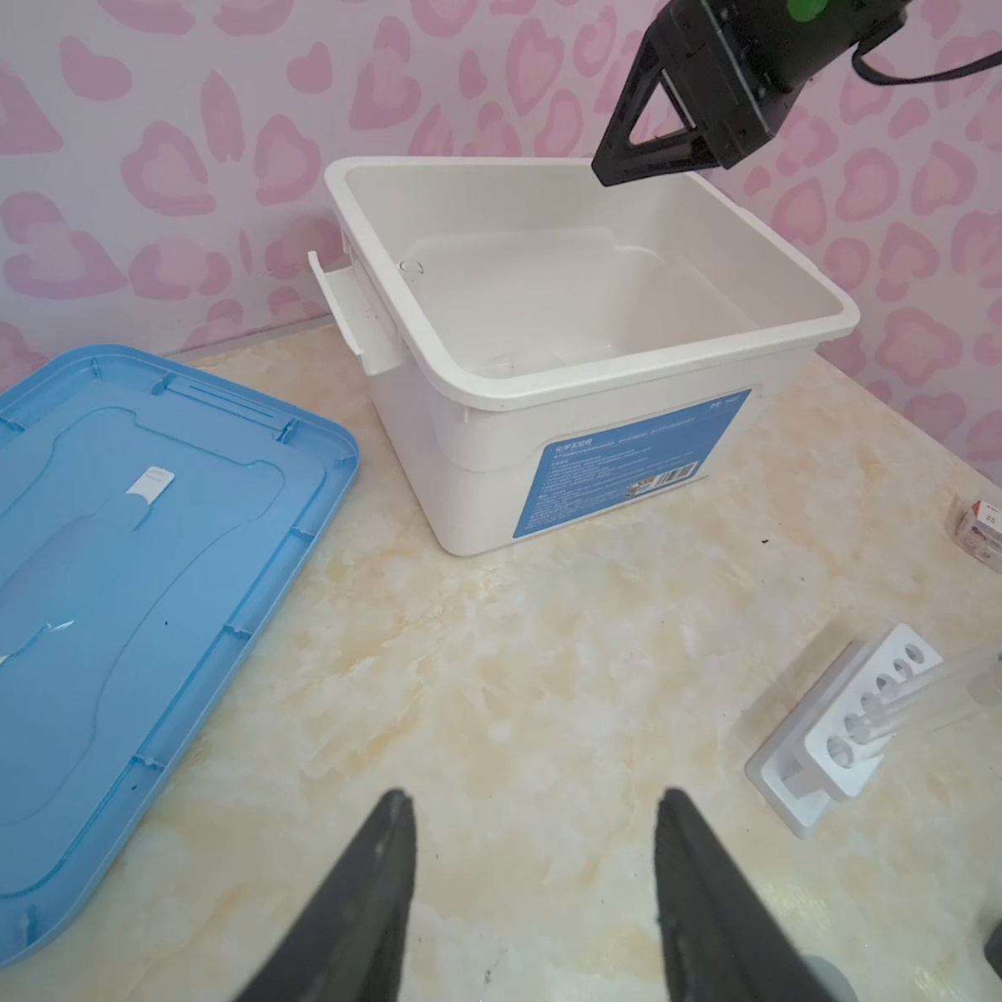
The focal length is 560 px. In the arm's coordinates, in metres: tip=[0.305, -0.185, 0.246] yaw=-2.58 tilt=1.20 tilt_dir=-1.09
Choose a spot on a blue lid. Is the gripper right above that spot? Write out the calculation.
Blue lid: pixel (9, 608)
Going straight down, the gripper lands at: (424, 964)
Offset right in the image ≈ -0.254 m
Offset up in the image ≈ 0.149 m
Image right, in the arm's axes = (cos(yaw), sin(yaw)) = (cos(-2.58), sin(-2.58)) = (-0.846, -0.533)
Image up, in the arm's axes = (-sin(yaw), cos(yaw)) = (0.533, -0.846)
Move = offset right × image right + offset up × image up = -0.254 × (-0.846, -0.533) + 0.149 × (0.533, -0.846) = (0.294, 0.009) m
New position = tip + move = (0.305, -0.185) + (0.294, 0.009) = (0.599, -0.176) m
Distance to move = √(0.294² + 0.009²) = 0.294 m
Lined up (within 0.02 m)? 0.294 ≥ 0.02, so no
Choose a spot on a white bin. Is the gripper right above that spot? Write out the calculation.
White bin: pixel (487, 468)
Going straight down, the gripper lands at: (424, 964)
Offset right in the image ≈ 0.004 m
Offset up in the image ≈ 0.204 m
Image right, in the arm's axes = (cos(yaw), sin(yaw)) = (cos(-2.58), sin(-2.58)) = (-0.846, -0.533)
Image up, in the arm's axes = (-sin(yaw), cos(yaw)) = (0.533, -0.846)
Move = offset right × image right + offset up × image up = 0.004 × (-0.846, -0.533) + 0.204 × (0.533, -0.846) = (0.105, -0.175) m
New position = tip + move = (0.305, -0.185) + (0.105, -0.175) = (0.410, -0.360) m
Distance to move = √(0.105² + (-0.175)²) = 0.204 m
Lined up (within 0.02 m)? 0.204 ≥ 0.02, so no
